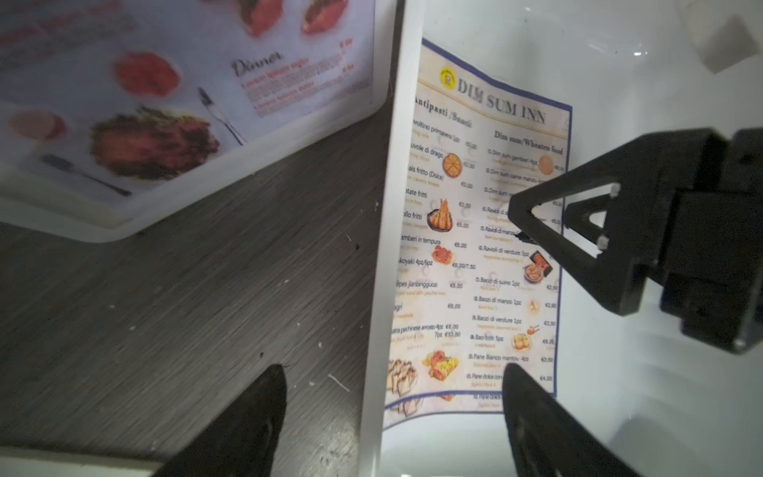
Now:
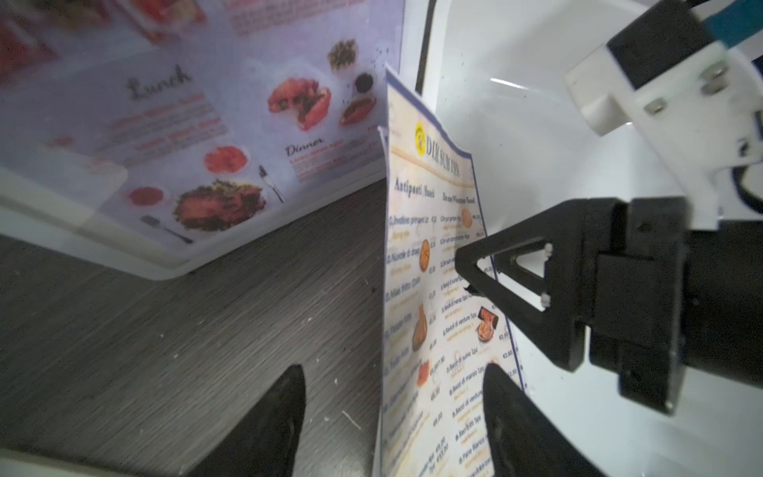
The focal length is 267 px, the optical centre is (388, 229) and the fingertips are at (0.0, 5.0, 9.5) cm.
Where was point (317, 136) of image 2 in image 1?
[273, 49]
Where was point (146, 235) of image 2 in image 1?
[60, 184]
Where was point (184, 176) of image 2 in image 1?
[89, 97]
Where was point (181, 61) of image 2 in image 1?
out of view
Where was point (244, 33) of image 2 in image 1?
out of view
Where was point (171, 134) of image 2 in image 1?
[45, 23]
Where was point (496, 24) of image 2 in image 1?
out of view
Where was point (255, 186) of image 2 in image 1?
[199, 118]
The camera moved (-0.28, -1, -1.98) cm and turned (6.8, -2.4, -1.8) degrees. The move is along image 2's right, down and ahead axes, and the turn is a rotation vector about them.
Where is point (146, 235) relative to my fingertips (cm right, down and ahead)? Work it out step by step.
Same point in image 1: (60, 184)
Lens distortion: small
Corrected for the turn = (60, 184) rotated by (-6.8, 2.4, 1.8) degrees = (92, 208)
Disparity in x = 92 - 146 = -54 px
Pixels from centre = 92 - 388 = -296 px
Depth = (focal length * move right - pixels from centre * move ahead) / disparity = (267 * (-0.28) - (-296) * (-1.98)) / (-54) = (-74.76 - 586.08) / (-54) = -660.84 / (-54) = 12.2 cm
Right of the camera = (x - centre x) * depth / focal length = (146 - 388) * 12.2 / 267 = -11.1 cm
Down from the camera = (y - centre y) * depth / focal length = (235 - 229) * 12.2 / 267 = 0.3 cm
Offset = (right, down, depth) - fingertips = (-11.1, 0.3, 12.2) - (0.0, 5.0, 9.5) = (-11.1, -4.7, 2.7) cm
Would the fingertips close on that exact spot? no
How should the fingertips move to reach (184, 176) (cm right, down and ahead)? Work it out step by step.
Same point in image 1: (89, 97)
Lens distortion: small
Corrected for the turn = (89, 97) rotated by (-6.8, 2.4, 1.8) degrees = (130, 131)
Disparity in x = 130 - 184 = -54 px
Pixels from centre = 130 - 388 = -258 px
Depth = (focal length * move right - pixels from centre * move ahead) / disparity = (267 * (-0.28) - (-258) * (-1.98)) / (-54) = (-74.76 - 510.84) / (-54) = -585.6 / (-54) = 10.8 cm
Right of the camera ≈ -8.2 cm
Down from the camera ≈ -2.0 cm
Offset = (right, down, depth) - fingertips = (-8.2, -2.0, 10.8) - (0.0, 5.0, 9.5) = (-8.2, -7.0, 1.3) cm
Would the fingertips close on that exact spot? no
